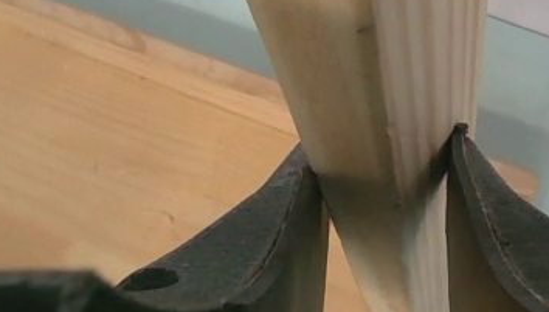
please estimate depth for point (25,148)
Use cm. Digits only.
52.8

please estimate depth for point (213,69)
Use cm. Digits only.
46.6

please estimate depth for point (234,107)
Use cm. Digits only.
48.4

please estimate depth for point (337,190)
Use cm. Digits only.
12.0

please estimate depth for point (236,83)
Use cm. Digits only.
45.8

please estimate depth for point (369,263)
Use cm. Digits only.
14.8

